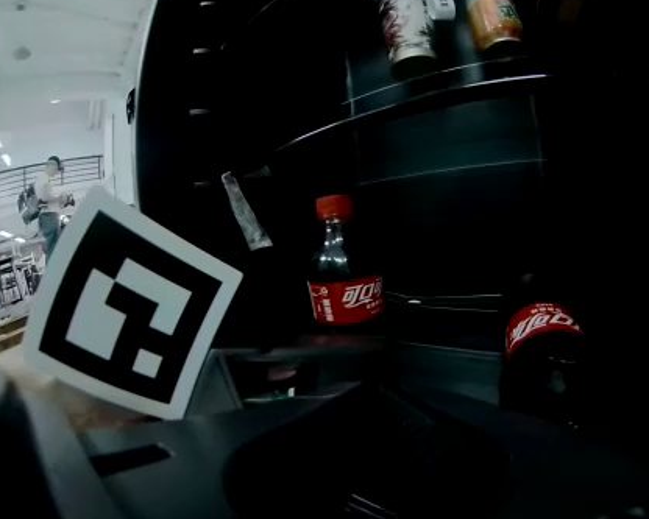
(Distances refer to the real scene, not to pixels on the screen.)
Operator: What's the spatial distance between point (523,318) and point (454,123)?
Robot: 10.9 inches
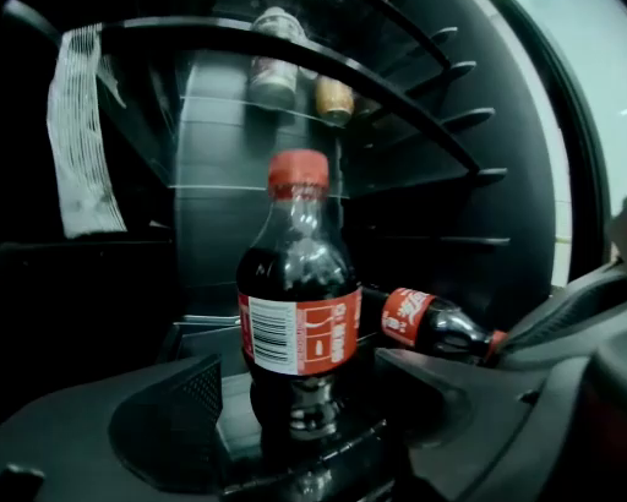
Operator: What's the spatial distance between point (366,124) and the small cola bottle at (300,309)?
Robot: 13.3 inches
